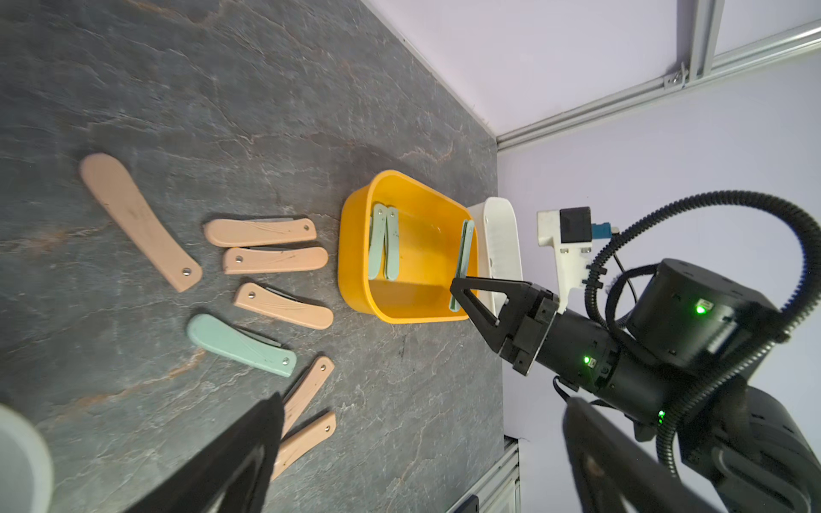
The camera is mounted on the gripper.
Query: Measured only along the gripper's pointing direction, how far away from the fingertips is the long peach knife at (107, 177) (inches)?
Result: 5.2 inches.
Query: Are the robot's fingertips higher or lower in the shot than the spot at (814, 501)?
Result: Higher.
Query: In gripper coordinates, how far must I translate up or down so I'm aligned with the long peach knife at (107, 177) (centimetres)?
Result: 4.3 centimetres up.
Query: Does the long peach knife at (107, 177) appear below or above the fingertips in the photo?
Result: Above.
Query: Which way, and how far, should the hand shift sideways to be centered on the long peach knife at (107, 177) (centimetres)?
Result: 20.6 centimetres to the left.
